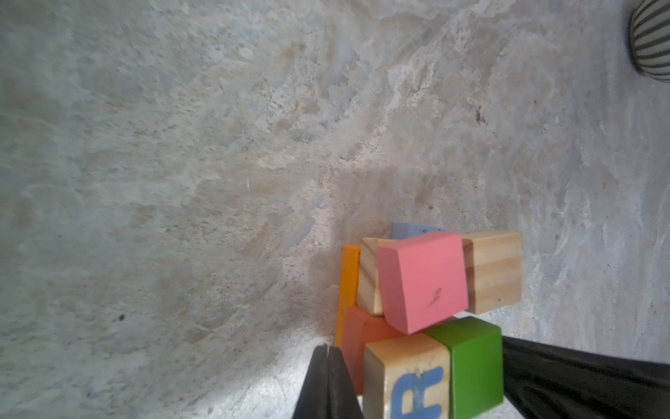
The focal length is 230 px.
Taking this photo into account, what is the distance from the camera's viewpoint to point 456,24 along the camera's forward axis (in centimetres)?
15.0

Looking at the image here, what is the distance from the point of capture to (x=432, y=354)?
0.086 m

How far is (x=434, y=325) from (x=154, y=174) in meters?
0.130

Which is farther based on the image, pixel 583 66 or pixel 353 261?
pixel 583 66

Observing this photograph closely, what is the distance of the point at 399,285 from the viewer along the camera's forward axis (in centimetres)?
8.4

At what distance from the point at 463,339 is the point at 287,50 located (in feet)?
0.463

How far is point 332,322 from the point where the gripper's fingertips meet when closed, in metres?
0.028

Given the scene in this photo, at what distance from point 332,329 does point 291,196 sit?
0.066 meters

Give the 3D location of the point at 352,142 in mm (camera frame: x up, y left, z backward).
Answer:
(40, -15, -124)

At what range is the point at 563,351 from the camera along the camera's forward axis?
106 mm

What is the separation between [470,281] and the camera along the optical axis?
96 millimetres

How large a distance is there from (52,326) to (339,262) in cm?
11.2

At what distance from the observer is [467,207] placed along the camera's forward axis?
15.7cm

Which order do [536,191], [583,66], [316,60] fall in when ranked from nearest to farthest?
[316,60], [536,191], [583,66]

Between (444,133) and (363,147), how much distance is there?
61 mm

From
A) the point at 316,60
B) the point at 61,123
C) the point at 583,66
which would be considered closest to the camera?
the point at 61,123

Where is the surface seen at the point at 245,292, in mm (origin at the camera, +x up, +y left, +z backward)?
(-29, 35, -105)

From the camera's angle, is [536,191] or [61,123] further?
[536,191]

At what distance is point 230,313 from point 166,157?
0.066 meters

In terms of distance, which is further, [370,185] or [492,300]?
[370,185]

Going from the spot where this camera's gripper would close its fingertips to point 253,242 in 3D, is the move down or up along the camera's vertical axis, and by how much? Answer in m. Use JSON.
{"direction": "up", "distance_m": 0.043}

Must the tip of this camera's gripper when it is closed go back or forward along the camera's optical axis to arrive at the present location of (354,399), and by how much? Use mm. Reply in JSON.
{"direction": "back", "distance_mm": 28}

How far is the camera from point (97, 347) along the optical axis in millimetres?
87

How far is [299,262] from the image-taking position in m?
0.114

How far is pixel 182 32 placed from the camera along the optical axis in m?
0.095

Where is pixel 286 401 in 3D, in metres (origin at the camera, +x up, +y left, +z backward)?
(-0.080, 0.018, -0.113)

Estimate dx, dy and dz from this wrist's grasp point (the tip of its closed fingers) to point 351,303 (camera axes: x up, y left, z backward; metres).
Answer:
(0.016, -0.014, -0.015)
